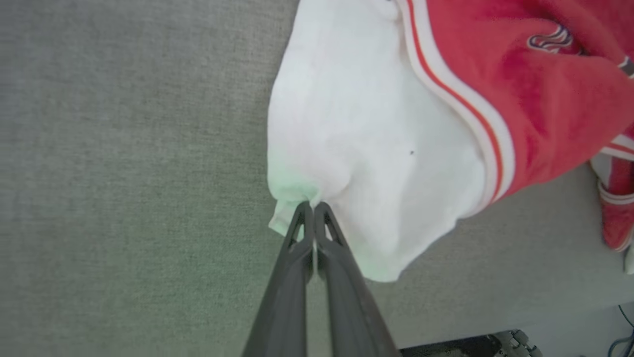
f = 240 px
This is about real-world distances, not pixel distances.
I'm wondering how far the spot at (509,308) is from the spot at (172,100). Roughly is fine.
0.27 meters

Would you say the spot at (527,223) or the spot at (153,86) is farther from the camera?
the spot at (527,223)

For this image, determine the depth of the spot at (172,100). Roughly is fine.
0.11 meters

Which lies at a shorter distance from the camera: the spot at (585,273) or the spot at (88,63)?
the spot at (88,63)

